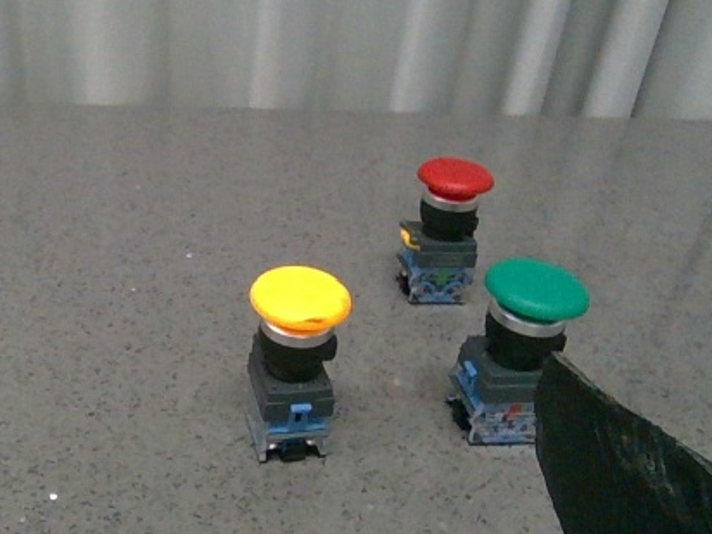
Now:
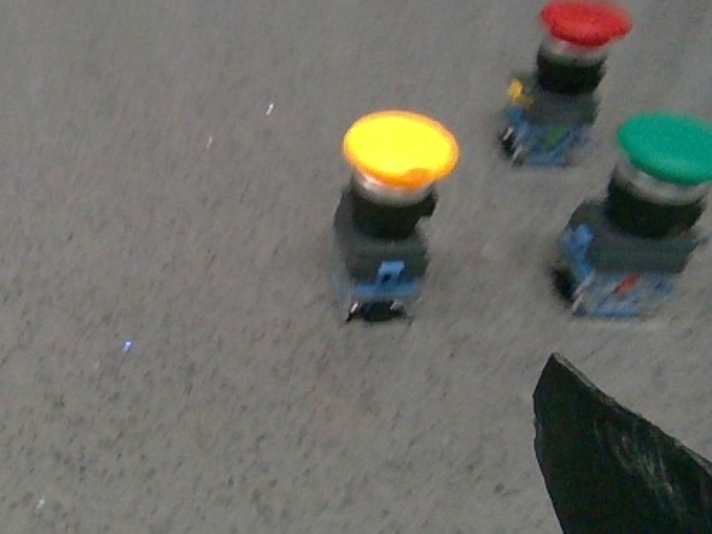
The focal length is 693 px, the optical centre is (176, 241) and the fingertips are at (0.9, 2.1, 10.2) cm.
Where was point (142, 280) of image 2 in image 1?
[68, 430]
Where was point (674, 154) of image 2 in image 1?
[534, 297]
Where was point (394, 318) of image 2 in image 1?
[309, 457]
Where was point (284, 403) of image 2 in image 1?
out of view
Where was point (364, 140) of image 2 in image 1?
[267, 292]
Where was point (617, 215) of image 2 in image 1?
[495, 351]
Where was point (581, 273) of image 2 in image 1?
[472, 405]
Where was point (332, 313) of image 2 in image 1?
[250, 455]
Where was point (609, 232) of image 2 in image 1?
[490, 367]
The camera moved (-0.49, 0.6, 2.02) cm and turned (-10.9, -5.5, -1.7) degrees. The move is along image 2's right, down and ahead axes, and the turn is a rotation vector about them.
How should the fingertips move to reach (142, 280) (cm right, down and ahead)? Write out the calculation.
Match in image 1: (68, 430)
Lens distortion: small, but the parallax is too slight for a reliable depth
Estimated depth ~ 29.1 cm
Right of the camera = (x - centre x) * depth / focal length = (142 - 176) * 29.1 / 693 = -1.4 cm
Down from the camera = (y - centre y) * depth / focal length = (280 - 241) * 29.1 / 693 = 1.6 cm
Offset = (right, down, depth) - fingertips = (-1.4, 1.6, 29.1) - (0.9, 2.1, 10.2) = (-2.3, -0.5, 18.9) cm
Between the fingers? no
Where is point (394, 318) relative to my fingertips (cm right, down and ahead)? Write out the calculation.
Match in image 1: (309, 457)
Lens distortion: small
With the camera's turn undone = (309, 457) rotated by (10.9, 5.5, 1.7) degrees = (368, 327)
Shift in x = 368 - 394 = -26 px
Pixels from centre = 368 - 176 = 192 px
Depth = (focal length * move right - pixels from centre * move ahead) / shift = (693 * (-0.49) - 192 * 2.02) / (-26) = (-339.57 - 387.84) / (-26) = -727.41 / (-26) = 28.0 cm
Right of the camera = (x - centre x) * depth / focal length = (394 - 176) * 28.0 / 693 = 8.8 cm
Down from the camera = (y - centre y) * depth / focal length = (318 - 241) * 28.0 / 693 = 3.1 cm
Offset = (right, down, depth) - fingertips = (8.8, 3.1, 28.0) - (0.9, 2.1, 10.2) = (7.9, 1.0, 17.8) cm
Between the fingers? no
